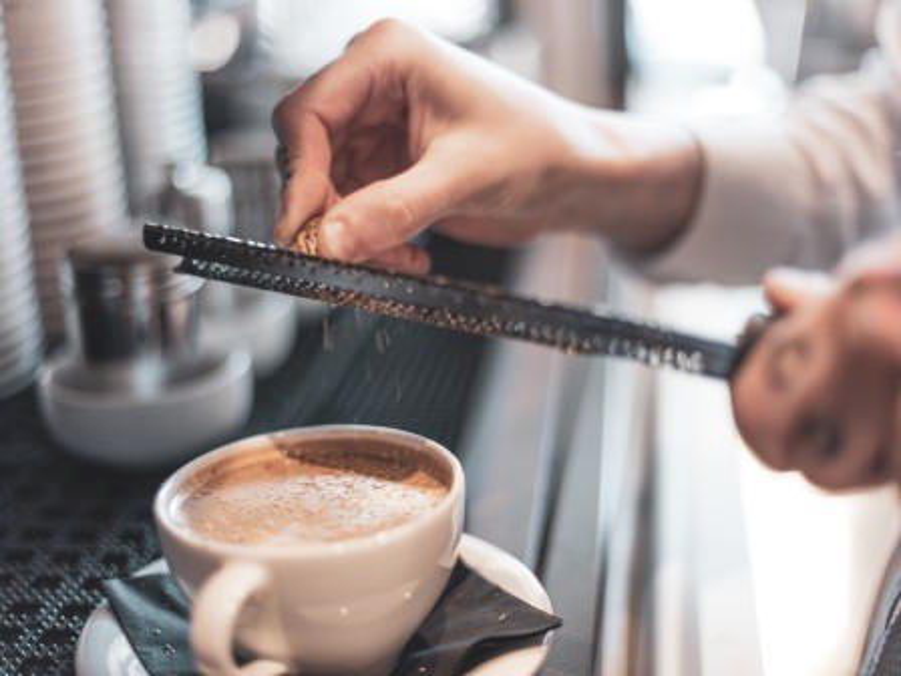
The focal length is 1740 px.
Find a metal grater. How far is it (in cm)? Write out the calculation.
Pixel: (441, 300)
Opposite edges: (143, 236), (735, 361)
Apparent size = √((735 − 143)² + (361 − 236)²) = 605 px
True size ≈ 19.3 cm
Distance from the camera = focal length × true size ÷ apparent size = 1740 × 19.3 ÷ 605 = 55.5 cm
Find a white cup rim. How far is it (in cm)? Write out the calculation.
Pixel: (306, 548)
Opposite edges: (153, 516), (463, 487)
Apparent size = √((463 − 153)² + (516 − 487)²) = 311 px
True size ≈ 9.9 cm
Distance from the camera = focal length × true size ÷ apparent size = 1740 × 9.9 ÷ 311 = 55.4 cm
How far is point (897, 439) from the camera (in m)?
0.509
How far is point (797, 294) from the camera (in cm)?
54.6
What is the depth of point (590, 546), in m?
0.681
